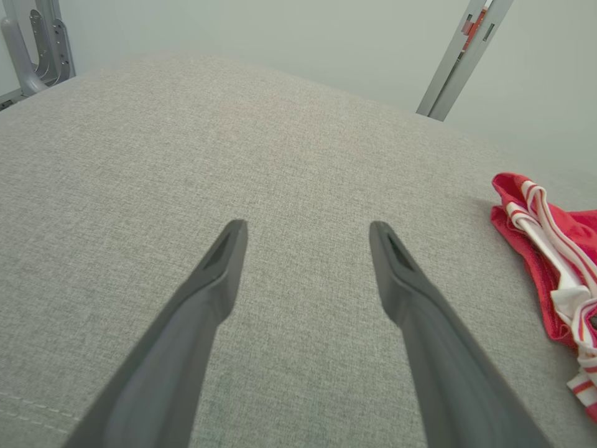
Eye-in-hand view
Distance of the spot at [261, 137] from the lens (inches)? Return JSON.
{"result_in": 11.3}
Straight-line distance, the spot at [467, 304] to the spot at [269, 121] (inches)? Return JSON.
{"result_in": 9.6}
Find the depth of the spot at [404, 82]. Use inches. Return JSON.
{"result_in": 27.9}
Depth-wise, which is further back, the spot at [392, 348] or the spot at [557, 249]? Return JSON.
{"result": "spot at [557, 249]"}
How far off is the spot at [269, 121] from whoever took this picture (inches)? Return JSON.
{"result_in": 12.3}
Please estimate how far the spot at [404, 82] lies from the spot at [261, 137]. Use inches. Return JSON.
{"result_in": 22.6}
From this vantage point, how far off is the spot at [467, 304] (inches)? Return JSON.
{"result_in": 8.2}
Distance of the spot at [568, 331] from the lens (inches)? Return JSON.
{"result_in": 7.9}
